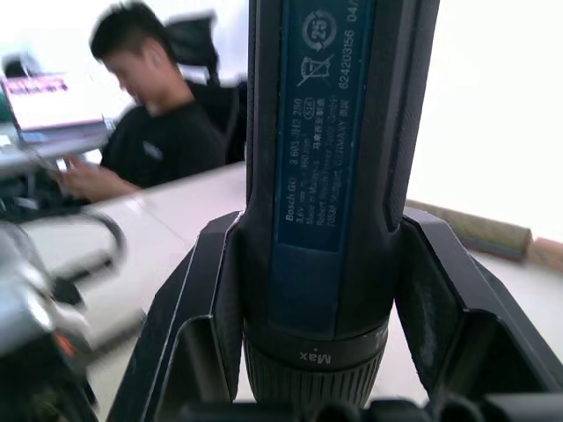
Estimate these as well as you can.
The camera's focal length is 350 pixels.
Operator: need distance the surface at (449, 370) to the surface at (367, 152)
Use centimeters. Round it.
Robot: about 4 centimeters
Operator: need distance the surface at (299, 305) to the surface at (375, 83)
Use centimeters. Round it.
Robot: about 5 centimeters
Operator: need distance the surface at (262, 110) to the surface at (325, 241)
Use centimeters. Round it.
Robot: about 3 centimeters
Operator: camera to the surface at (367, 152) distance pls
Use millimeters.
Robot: about 63 millimeters
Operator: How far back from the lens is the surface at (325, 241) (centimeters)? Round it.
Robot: about 7 centimeters
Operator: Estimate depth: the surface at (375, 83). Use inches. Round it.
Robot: about 2 inches
